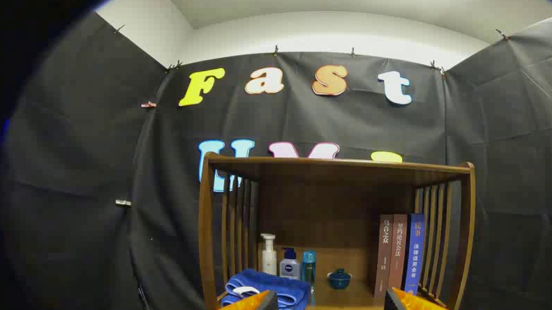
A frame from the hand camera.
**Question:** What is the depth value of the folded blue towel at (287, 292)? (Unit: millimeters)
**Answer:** 404 millimeters

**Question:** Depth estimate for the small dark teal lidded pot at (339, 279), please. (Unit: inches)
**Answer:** 20.3 inches

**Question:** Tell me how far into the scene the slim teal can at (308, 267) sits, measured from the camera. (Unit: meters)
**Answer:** 0.537 meters

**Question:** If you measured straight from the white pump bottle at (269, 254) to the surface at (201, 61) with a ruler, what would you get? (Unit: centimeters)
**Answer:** 165.2 centimeters

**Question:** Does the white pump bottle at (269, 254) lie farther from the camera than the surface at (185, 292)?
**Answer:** No

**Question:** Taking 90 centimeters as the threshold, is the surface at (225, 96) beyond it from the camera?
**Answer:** Yes

